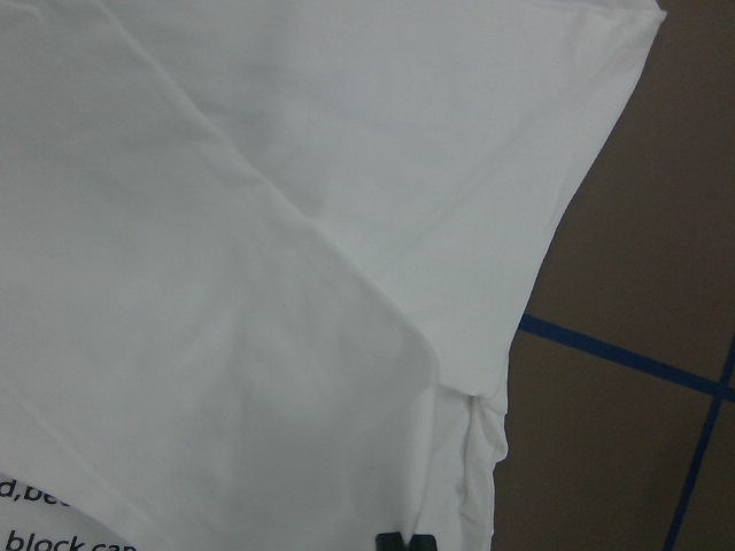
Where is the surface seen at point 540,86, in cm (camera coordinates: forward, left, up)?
(29.3, -9.4, 10.5)

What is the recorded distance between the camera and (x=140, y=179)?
0.743 ft

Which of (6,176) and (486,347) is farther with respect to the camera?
(486,347)

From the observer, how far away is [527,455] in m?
0.32

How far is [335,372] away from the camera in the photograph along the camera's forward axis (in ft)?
0.79

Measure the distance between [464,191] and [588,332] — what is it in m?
0.12

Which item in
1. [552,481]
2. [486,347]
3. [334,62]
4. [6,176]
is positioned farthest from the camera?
[552,481]

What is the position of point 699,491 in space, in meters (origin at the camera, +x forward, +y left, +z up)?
(0.382, -0.239, -0.154)

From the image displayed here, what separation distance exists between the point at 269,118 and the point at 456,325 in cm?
14.1

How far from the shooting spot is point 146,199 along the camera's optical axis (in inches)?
8.96

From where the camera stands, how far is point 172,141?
0.751 feet

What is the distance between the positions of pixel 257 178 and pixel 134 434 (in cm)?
12.6

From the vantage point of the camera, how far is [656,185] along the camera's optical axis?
1.103 feet

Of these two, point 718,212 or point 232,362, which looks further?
point 718,212

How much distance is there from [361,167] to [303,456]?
0.14m

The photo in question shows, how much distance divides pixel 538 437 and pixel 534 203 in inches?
5.54

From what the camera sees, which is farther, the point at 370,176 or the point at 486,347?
the point at 486,347

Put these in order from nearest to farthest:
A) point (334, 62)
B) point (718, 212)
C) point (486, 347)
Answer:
point (334, 62) → point (486, 347) → point (718, 212)

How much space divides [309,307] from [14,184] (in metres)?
0.13

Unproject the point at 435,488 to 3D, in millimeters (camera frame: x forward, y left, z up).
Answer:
(292, -37, -115)

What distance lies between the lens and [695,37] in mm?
335

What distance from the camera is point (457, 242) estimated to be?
11.09 inches

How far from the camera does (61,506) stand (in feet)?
0.75
